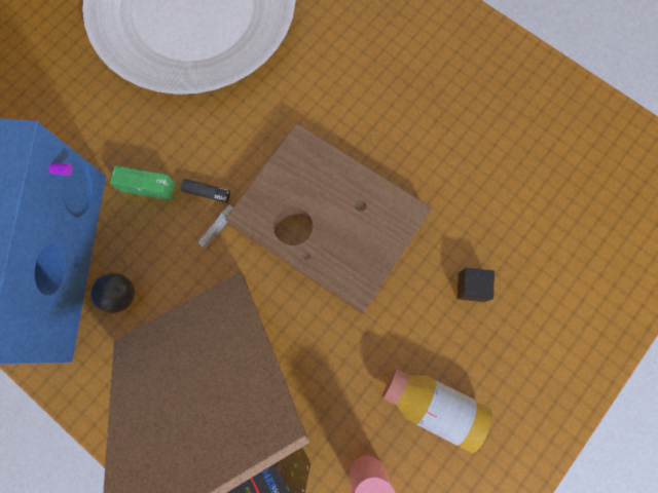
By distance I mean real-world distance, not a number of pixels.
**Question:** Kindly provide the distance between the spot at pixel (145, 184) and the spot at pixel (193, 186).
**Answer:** 47 millimeters

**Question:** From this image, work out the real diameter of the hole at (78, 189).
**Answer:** 53 millimeters

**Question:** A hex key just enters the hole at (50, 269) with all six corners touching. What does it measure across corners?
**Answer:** 47 millimeters

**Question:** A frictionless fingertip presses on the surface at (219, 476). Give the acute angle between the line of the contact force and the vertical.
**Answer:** 47°

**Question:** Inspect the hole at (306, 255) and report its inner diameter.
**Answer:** 8 millimeters

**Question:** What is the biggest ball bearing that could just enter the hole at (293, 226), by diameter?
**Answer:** 39 millimeters

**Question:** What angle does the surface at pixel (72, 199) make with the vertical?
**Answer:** 0°

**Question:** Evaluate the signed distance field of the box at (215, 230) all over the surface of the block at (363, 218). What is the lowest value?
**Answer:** 4 millimeters

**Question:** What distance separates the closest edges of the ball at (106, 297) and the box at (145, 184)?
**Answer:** 87 millimeters

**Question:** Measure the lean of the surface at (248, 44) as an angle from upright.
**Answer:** 71°

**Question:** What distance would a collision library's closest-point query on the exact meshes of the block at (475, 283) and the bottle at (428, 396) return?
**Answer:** 83 millimeters

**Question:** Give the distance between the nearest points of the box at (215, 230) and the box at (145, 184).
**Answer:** 57 millimeters

